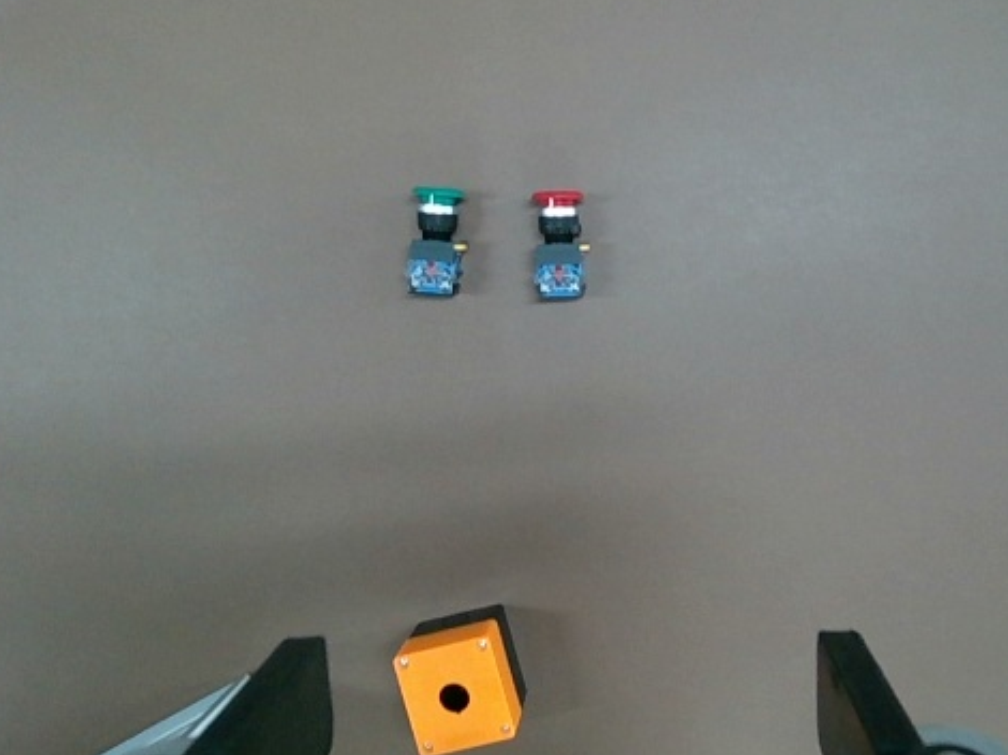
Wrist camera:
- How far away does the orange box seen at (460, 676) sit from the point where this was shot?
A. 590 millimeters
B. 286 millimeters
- A
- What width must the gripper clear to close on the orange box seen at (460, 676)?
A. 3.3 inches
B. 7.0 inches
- A
